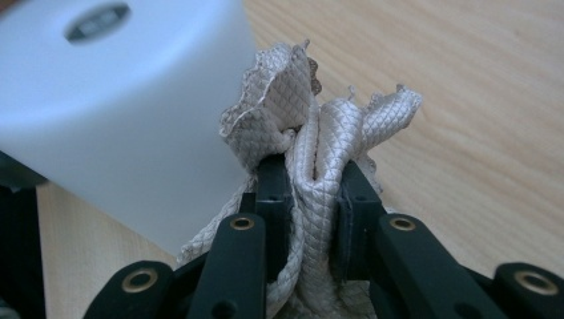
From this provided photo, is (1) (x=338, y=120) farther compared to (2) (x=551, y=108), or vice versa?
(2) (x=551, y=108)

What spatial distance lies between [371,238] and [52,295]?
19.1 centimetres

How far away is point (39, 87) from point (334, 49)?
0.700 feet

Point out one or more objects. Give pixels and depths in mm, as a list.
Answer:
- bunched beige quilted cloth (319, 145): 91 mm
- cylinder (112, 100): 68 mm

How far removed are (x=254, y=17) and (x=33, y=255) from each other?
0.30 meters

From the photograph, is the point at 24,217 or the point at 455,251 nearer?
the point at 455,251

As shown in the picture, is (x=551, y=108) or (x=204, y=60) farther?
(x=551, y=108)

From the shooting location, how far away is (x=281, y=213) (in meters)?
0.07

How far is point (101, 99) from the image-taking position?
2.64 inches

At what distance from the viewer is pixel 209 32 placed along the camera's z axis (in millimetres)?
75

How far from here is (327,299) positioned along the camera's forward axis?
0.09 meters

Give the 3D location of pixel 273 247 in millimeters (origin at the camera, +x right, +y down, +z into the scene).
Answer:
(-2, 23, 75)

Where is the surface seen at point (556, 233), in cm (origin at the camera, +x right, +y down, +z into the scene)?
(13.0, 3.5, 13.6)

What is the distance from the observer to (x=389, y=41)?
0.769ft

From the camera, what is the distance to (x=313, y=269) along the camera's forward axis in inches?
3.25

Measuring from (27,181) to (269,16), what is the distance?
261 millimetres

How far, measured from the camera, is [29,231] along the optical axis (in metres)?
0.26

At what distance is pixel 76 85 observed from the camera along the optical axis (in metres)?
0.07
